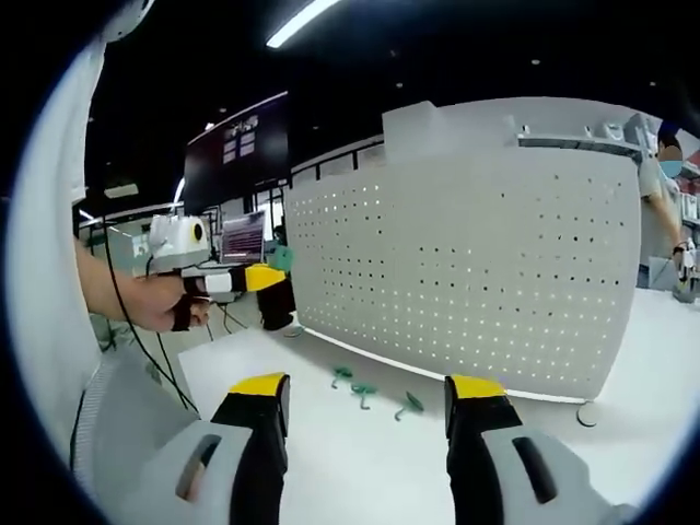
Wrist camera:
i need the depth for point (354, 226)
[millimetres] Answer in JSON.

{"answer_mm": 424}

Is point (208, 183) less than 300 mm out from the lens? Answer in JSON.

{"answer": false}

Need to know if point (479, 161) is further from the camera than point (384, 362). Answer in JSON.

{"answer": false}

